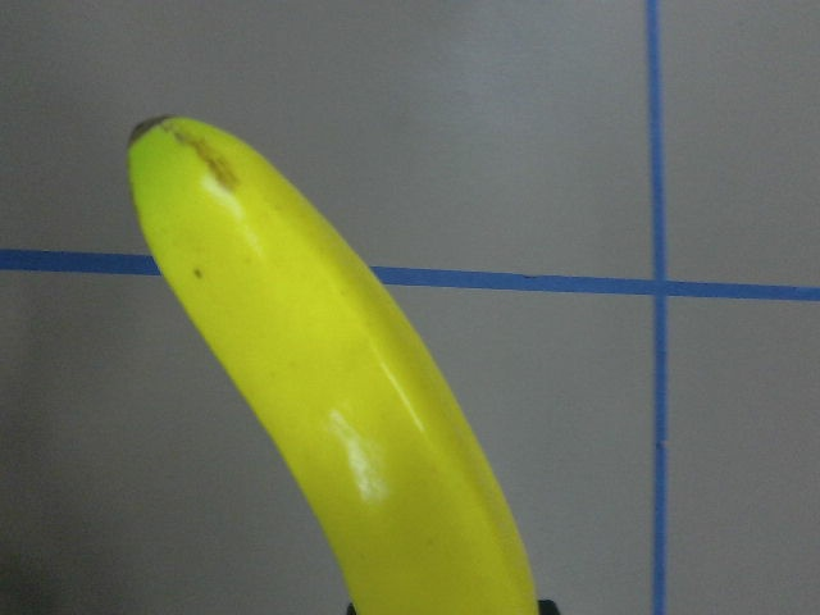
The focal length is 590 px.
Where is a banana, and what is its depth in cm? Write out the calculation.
Location: (354, 402)
Endpoints: (257, 415), (410, 327)
Apparent size = sqrt((410 - 257)^2 + (415 - 327)^2) = 177 px
Real size ≈ 3.7 cm
Distance from the camera = focal length * real size / apparent size = 590 * 3.7 / 177 = 12.3 cm
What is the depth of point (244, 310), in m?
0.119
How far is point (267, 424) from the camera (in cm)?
12.4
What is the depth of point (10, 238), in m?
0.288
